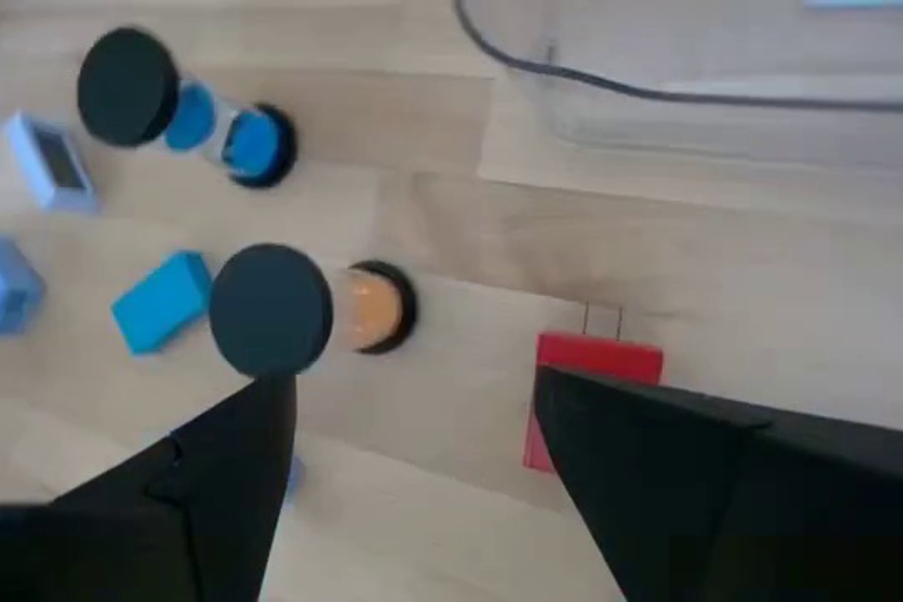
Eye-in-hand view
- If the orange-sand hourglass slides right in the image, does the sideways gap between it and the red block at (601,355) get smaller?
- yes
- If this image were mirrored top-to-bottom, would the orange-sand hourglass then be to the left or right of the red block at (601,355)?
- left
